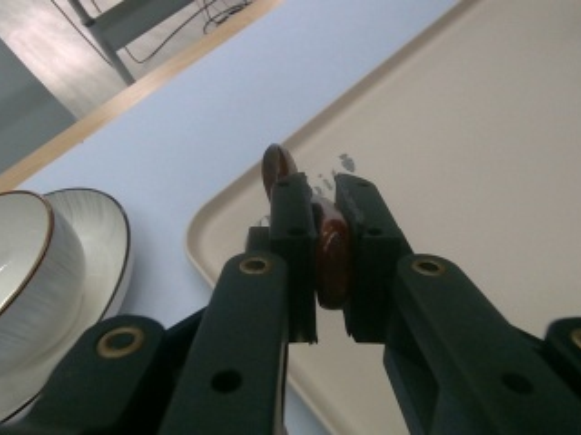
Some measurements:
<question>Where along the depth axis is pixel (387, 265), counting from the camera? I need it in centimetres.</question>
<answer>8.5</answer>
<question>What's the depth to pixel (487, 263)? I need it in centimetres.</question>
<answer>20.3</answer>
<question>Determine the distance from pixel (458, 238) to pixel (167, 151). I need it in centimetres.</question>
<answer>26.1</answer>
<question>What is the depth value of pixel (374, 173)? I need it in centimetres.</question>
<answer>26.4</answer>
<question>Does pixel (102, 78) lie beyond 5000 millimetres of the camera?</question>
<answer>No.</answer>
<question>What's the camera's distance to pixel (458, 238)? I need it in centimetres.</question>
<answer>21.7</answer>
